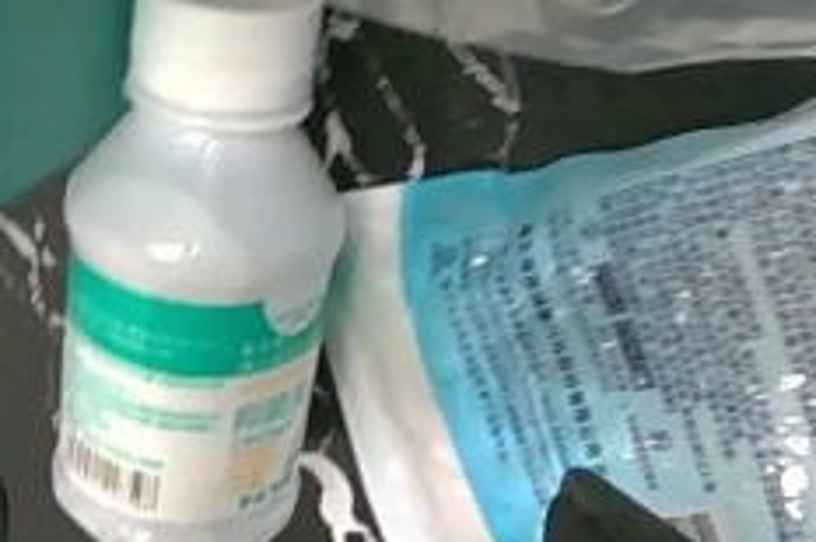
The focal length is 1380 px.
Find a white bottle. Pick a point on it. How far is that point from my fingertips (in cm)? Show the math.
Where the fingertips would meet: at (265, 492), depth ≈ 14.9 cm
White bottle: at (204, 211), depth ≈ 21.1 cm
Forward = object depth - fingertip depth = 21.1 - 14.9 = 6.2 cm
Right of the fingertips ≈ -1.0 cm
Down from the fingertips ≈ -3.5 cm
Straight-line distance = √(forward² + right² + down²) = √(6.2² + (-1.0)² + (-3.5)²) = 7.2 cm
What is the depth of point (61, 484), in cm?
24.6
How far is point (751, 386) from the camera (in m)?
0.205
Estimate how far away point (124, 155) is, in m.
0.214
